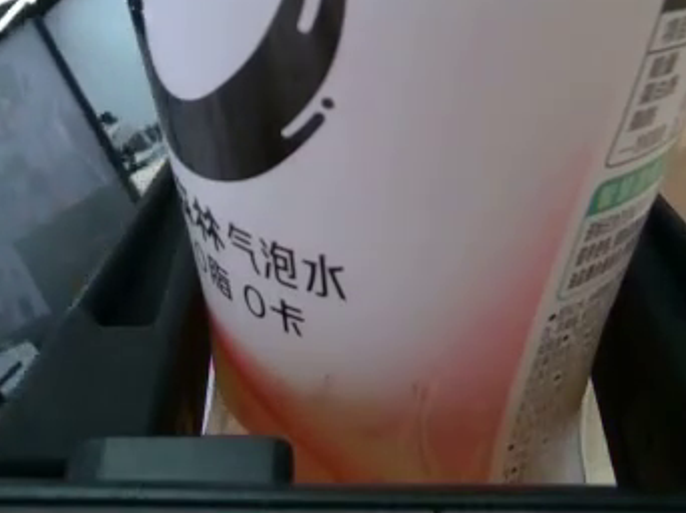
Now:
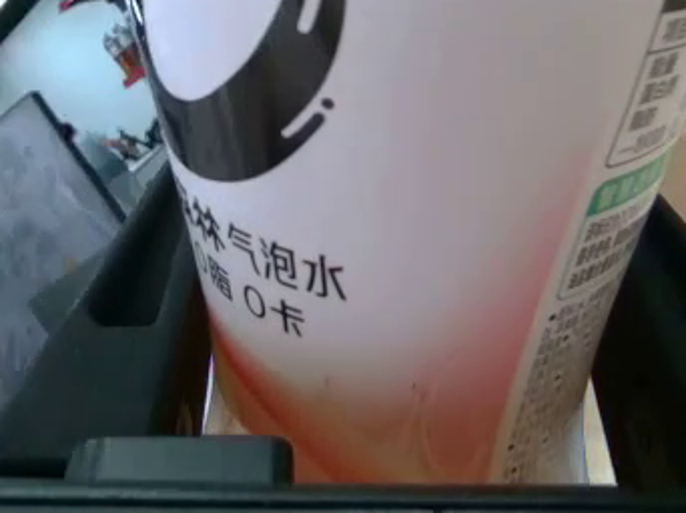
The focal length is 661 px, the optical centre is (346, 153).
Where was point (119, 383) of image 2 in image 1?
on the gripper
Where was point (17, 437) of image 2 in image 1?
on the gripper
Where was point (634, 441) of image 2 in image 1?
on the gripper
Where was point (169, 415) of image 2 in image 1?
on the gripper
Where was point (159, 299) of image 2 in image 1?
on the gripper
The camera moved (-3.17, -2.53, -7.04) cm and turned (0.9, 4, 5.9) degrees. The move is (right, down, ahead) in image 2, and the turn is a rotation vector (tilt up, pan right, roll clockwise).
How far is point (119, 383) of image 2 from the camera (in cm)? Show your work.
Same point in image 1: it moves with the camera, so can't triangulate
Depth by eye ≈ 7.4 cm
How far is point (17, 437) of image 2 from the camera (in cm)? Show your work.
Same point in image 1: it moves with the camera, so can't triangulate
Depth by eye ≈ 6.7 cm
